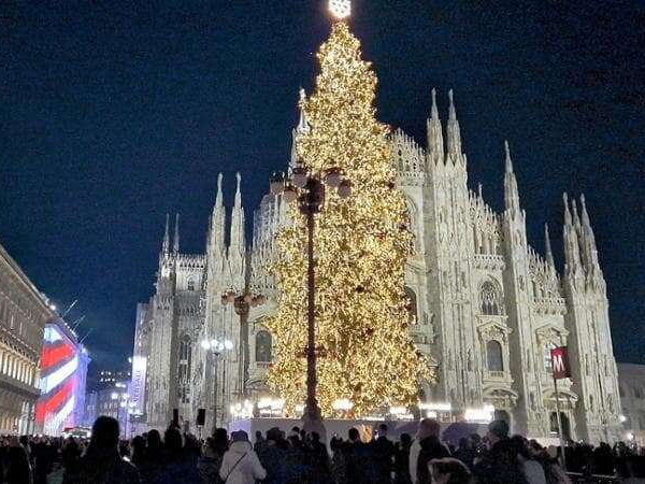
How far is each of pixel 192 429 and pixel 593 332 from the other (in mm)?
29707

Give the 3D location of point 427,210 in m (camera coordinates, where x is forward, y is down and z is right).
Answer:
(44.41, -2.20, 7.25)

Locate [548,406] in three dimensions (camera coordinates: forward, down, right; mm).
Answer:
(41439, 10671, 14732)

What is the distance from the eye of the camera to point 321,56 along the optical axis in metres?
26.0

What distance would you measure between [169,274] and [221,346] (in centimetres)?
2347

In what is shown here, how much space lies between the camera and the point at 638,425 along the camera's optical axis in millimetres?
57356

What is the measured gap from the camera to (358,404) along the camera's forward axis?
22731 mm

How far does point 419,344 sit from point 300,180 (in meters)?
26.8

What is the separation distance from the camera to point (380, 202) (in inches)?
939

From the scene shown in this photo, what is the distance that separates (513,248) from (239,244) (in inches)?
721

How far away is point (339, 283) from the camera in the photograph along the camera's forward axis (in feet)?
73.7

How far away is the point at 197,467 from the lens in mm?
7349

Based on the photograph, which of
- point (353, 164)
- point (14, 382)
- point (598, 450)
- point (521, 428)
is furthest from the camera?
point (14, 382)

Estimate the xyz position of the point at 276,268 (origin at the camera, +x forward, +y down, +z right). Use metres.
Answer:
(23.85, 0.96, -1.66)

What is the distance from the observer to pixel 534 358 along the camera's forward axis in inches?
1650

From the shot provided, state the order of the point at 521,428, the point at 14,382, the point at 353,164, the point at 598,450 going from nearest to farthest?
the point at 598,450
the point at 353,164
the point at 521,428
the point at 14,382

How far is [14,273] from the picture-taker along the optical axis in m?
51.6

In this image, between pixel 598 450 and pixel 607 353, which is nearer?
pixel 598 450

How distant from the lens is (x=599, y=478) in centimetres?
1362

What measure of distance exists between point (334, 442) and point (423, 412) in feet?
89.5

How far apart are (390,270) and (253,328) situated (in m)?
18.2

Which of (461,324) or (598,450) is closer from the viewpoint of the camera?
(598,450)
